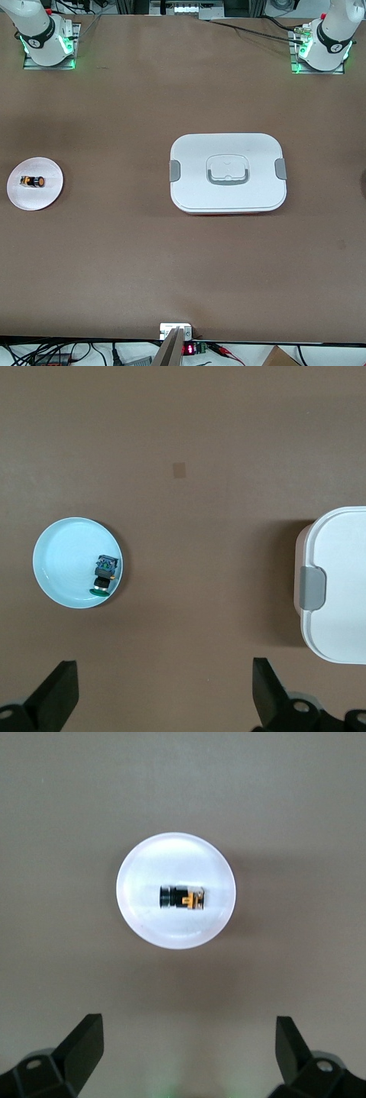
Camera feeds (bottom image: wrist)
[request] For alignment with the plate at (175,931), is a rightward move of the end effector required?
[1] No
[2] Yes
[reply] 1
[request] How far does the arm still need to advance before the fingertips are even with the plate at (175,931)?
[1] 0.33 meters
[2] 0.23 meters
[reply] 1
